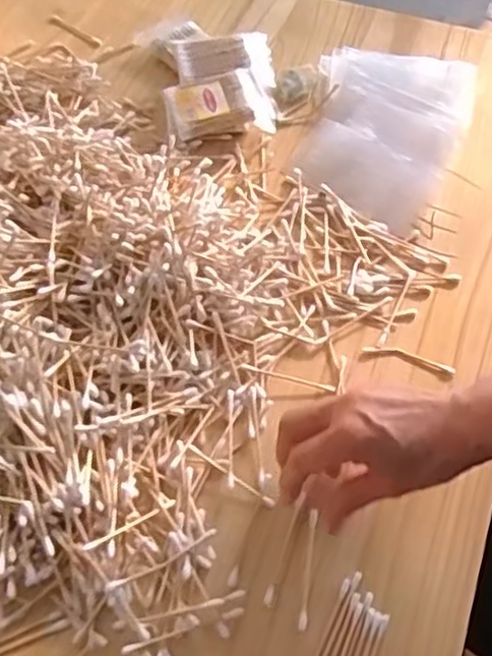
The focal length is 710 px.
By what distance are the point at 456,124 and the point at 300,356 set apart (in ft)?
0.819

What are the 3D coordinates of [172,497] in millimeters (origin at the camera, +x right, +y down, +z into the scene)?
(-46, 110, 496)

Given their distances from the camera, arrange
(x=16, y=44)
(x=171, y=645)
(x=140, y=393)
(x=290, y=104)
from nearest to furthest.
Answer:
(x=171, y=645) → (x=140, y=393) → (x=290, y=104) → (x=16, y=44)

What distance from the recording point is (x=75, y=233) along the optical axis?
561 millimetres

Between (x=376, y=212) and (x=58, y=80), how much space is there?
0.335m

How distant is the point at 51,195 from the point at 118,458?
22.4 cm

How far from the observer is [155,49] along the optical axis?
2.277 ft

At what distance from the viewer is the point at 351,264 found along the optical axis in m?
0.566

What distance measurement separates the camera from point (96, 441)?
19.26 inches

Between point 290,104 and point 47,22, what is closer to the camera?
point 290,104

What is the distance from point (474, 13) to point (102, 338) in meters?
1.231

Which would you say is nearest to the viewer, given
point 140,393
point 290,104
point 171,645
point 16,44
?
point 171,645

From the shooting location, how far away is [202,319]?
1.739 feet

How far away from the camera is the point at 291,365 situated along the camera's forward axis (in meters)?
0.535

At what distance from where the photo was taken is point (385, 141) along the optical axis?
0.599 metres

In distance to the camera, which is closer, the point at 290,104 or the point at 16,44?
the point at 290,104

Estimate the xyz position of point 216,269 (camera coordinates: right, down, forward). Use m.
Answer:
(-0.021, -0.046, 0.543)

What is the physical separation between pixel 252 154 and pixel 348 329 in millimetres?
194

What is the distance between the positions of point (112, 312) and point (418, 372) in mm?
226

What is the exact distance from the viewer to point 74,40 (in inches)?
28.52

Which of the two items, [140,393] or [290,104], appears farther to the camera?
[290,104]

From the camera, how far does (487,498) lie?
456mm

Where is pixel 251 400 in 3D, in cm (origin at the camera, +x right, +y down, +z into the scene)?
(0.6, 5.0, 52.2)
